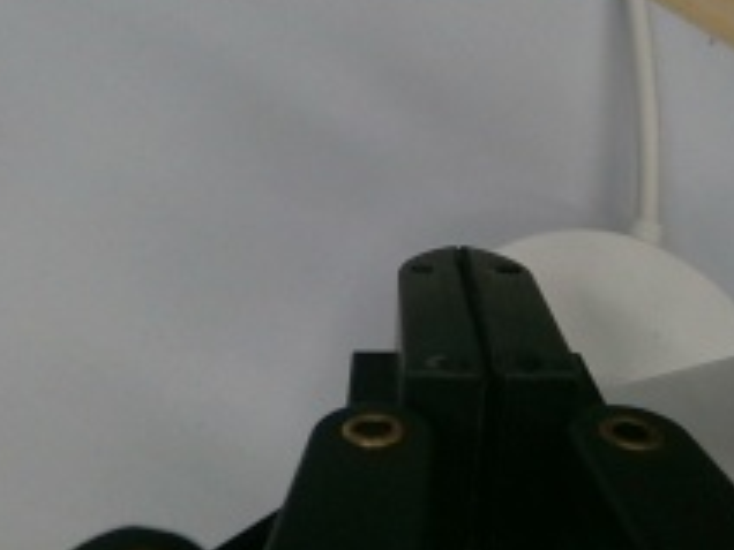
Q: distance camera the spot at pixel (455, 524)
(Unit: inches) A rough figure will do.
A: Roughly 3 inches from the viewpoint.
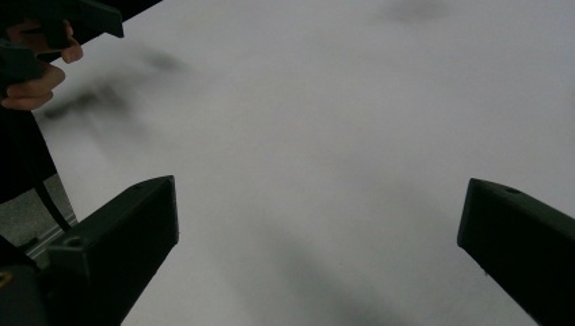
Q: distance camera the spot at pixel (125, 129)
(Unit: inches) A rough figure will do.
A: Roughly 11 inches from the viewpoint.
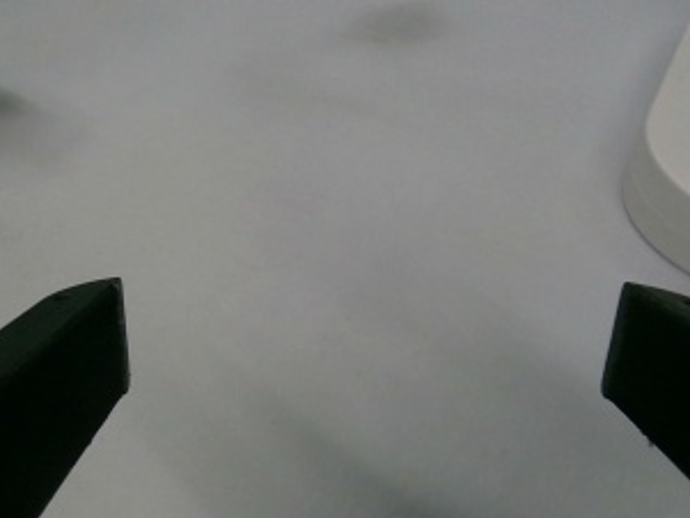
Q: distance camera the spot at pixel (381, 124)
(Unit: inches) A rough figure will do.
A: Roughly 10 inches from the viewpoint.
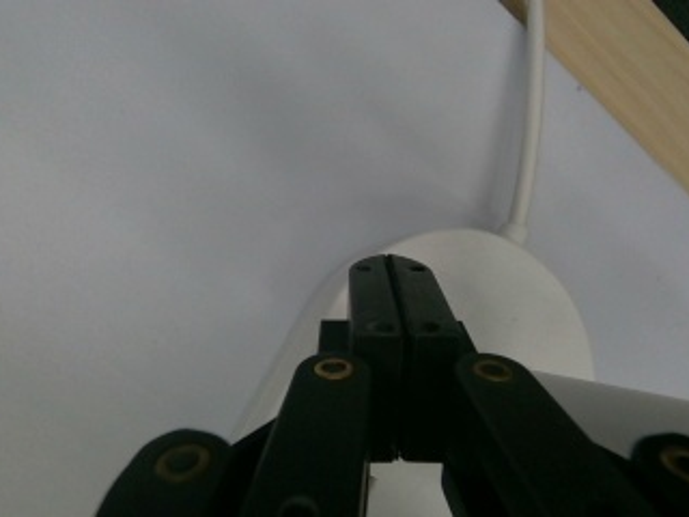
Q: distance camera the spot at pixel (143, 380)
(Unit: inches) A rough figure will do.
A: Roughly 6 inches from the viewpoint.
